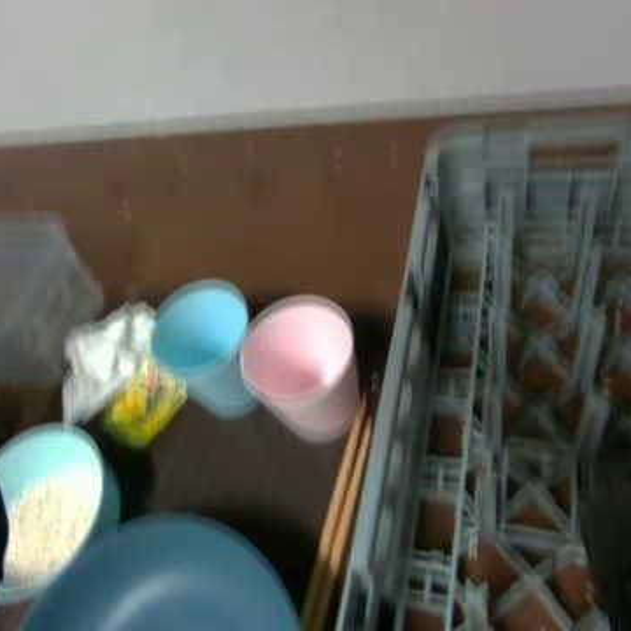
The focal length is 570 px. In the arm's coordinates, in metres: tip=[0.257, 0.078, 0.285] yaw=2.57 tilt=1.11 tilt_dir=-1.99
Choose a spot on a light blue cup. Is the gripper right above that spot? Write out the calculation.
Light blue cup: at (204, 314)
Spot straight below the gripper: below the image
Offset right in the image ≈ -0.142 m
Offset up in the image ≈ 0.234 m
Image right, in the arm's axes = (cos(yaw), sin(yaw)) = (cos(2.57), sin(2.57)) = (-0.841, 0.541)
Image up, in the arm's axes = (-sin(yaw), cos(yaw)) = (-0.541, -0.841)
Move = offset right × image right + offset up × image up = -0.142 × (-0.841, 0.541) + 0.234 × (-0.541, -0.841) = (-0.007, -0.274) m
Goal = tip + move = (0.257, 0.078) + (-0.007, -0.274) = (0.250, -0.196) m
Distance to move = √((-0.007)² + (-0.274)²) = 0.274 m
Lined up (within 0.02 m)? 0.274 ≥ 0.02, so no
